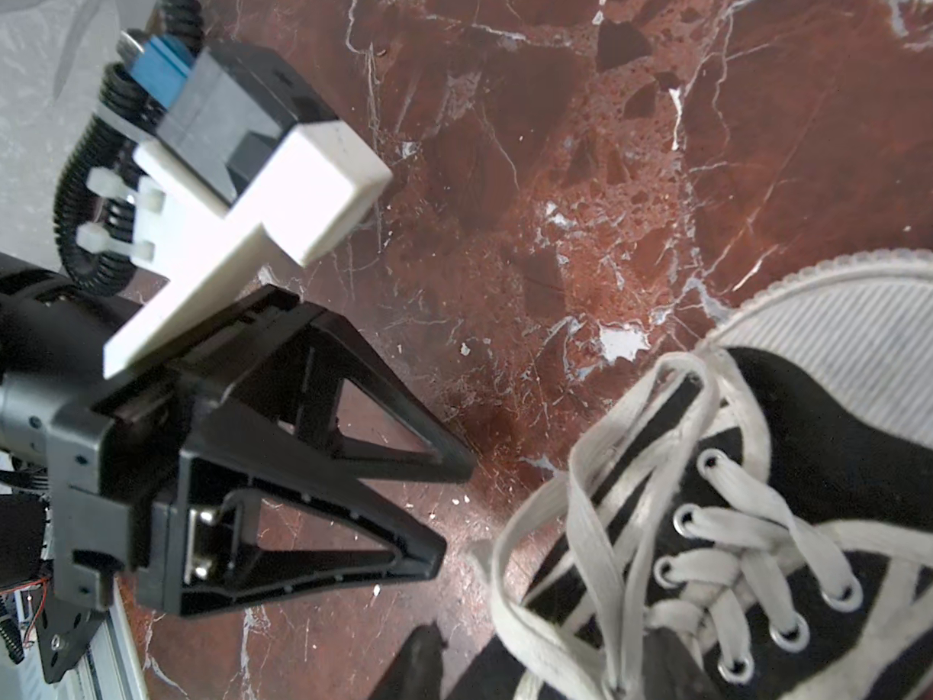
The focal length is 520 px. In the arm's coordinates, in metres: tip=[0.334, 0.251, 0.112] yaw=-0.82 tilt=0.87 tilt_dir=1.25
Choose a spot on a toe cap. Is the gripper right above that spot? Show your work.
Toe cap: pixel (932, 369)
Where the gripper would land: (601, 616)
Offset right in the picture ≈ 0.077 m
Offset up in the picture ≈ 0.053 m
Picture right, in the arm's axes = (cos(yaw), sin(yaw)) = (cos(-0.82), sin(-0.82)) = (0.682, -0.731)
Picture up, in the arm's axes = (-sin(yaw), cos(yaw)) = (0.731, 0.682)
Move = offset right · picture right + offset up · picture up = 0.077 · (0.682, -0.731) + 0.053 · (0.731, 0.682) = (0.091, -0.020) m
Target = tip + move = (0.334, 0.251) + (0.091, -0.020) = (0.425, 0.231) m
Distance to move = √(0.091² + (-0.020)²) = 0.093 m
Lined up (within 0.02 m)? 0.093 ≥ 0.02, so no
